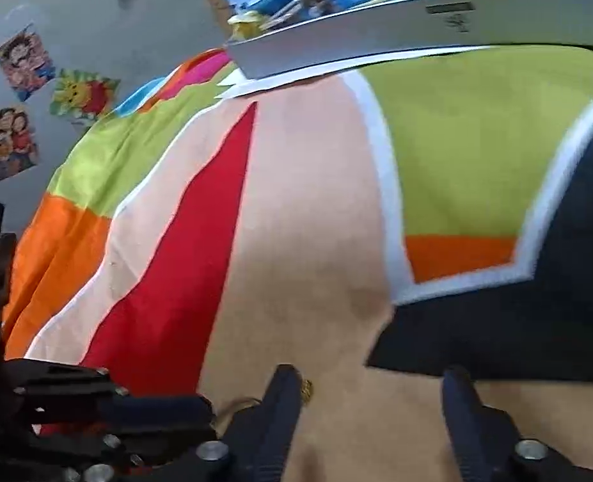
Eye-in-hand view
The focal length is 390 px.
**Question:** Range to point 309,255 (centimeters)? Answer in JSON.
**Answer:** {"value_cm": 21}

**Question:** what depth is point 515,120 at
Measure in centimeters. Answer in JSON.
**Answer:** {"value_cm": 14}

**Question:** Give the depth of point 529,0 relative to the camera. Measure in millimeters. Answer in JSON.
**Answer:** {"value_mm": 128}

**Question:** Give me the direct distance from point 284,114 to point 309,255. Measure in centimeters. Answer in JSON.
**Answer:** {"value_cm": 11}

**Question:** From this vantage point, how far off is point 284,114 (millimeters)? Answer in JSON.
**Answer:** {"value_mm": 258}

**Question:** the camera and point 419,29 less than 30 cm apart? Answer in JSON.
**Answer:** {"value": true}

